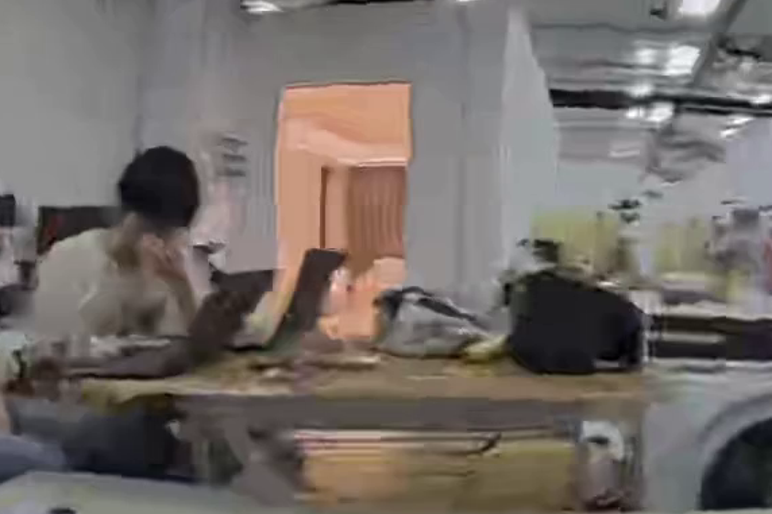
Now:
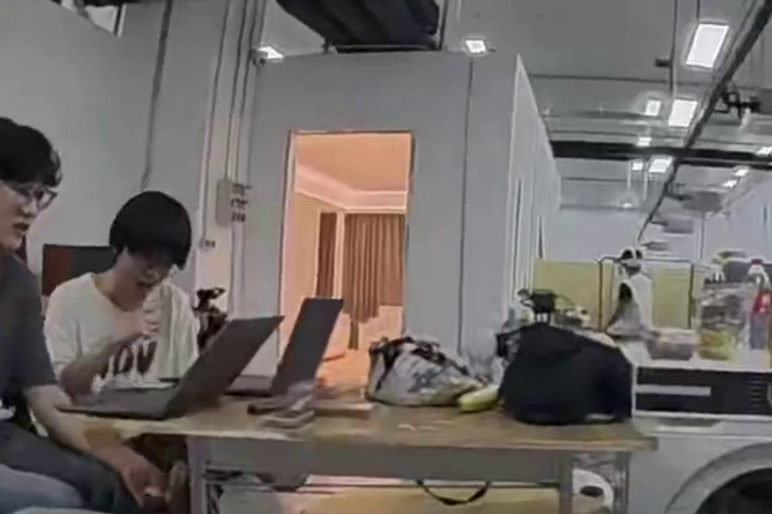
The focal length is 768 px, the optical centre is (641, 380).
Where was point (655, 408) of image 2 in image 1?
[667, 356]
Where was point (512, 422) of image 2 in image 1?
[521, 373]
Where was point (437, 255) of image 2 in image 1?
[437, 206]
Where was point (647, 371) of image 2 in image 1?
[658, 319]
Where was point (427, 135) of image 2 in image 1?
[424, 86]
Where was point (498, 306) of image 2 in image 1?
[499, 256]
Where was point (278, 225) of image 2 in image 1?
[272, 180]
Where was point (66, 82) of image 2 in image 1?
[53, 44]
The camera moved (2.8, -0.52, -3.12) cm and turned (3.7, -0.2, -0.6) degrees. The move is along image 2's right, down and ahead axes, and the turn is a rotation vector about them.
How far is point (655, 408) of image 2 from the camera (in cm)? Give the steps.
Same point in image 1: (667, 356)
Lens distortion: small
With the camera's turn undone = (667, 356) rotated by (-3.7, 0.2, 0.6) degrees = (670, 406)
Parallax in x = 670 - 655 = 15 px
Pixels from centre = 670 - 641 = 29 px
Depth = (focal length * move right - pixels from centre * move ahead) / parallax = (768 * 2.8 - 29 * (-3.12)) / 15 = (2150.4 - (-90.48)) / 15 = 2240.88 / 15 = 149.4 cm
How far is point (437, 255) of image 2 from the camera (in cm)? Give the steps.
Same point in image 1: (437, 206)
Lens distortion: too large to triangulate
Estimated depth: about 620.1 cm
